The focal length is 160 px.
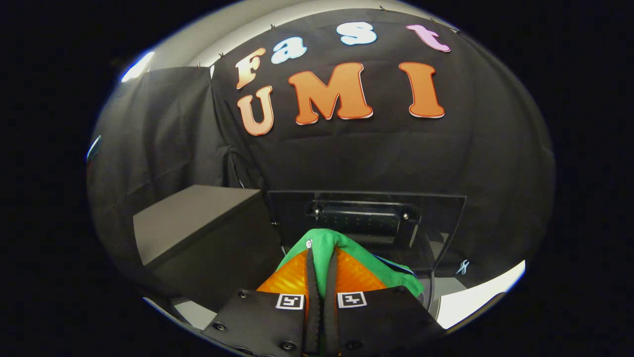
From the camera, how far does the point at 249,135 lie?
38.34 inches

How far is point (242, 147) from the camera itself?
1.046m

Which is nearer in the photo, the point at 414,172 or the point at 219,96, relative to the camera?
the point at 414,172

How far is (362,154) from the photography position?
2.413 ft

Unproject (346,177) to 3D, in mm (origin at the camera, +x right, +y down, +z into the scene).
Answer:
(129, -46, 816)

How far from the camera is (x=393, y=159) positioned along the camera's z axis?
0.682m

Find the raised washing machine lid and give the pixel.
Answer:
(436, 213)

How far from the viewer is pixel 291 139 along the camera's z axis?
857mm

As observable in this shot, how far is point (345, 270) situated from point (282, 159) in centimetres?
91.5

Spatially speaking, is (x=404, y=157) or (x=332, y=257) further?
(x=404, y=157)

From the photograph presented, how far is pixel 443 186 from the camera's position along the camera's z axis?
2.030ft

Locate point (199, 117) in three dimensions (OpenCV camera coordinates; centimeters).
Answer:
(-94.7, -60.2, 87.9)

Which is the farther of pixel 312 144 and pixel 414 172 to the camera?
pixel 312 144

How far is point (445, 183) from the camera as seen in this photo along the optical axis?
0.609 metres

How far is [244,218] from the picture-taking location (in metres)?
0.321

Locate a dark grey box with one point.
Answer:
(193, 223)

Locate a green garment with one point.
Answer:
(324, 243)

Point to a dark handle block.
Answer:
(361, 220)

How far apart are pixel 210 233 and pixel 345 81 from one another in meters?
0.818

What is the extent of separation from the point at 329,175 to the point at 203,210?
0.660m

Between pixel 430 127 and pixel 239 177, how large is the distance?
1292mm
